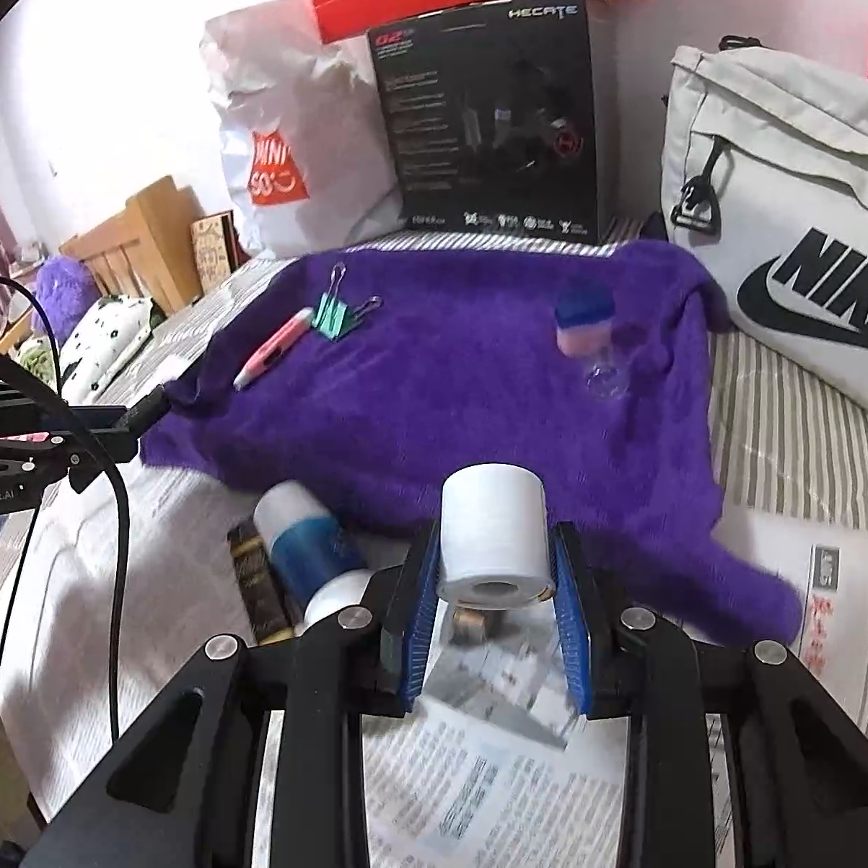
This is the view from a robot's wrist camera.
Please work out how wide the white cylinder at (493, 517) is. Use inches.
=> 1.0 in.
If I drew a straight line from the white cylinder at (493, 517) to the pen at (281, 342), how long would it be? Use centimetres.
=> 27.3 cm.
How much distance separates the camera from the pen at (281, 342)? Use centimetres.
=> 30.7 cm.
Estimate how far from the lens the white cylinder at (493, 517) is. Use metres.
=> 0.105 m.
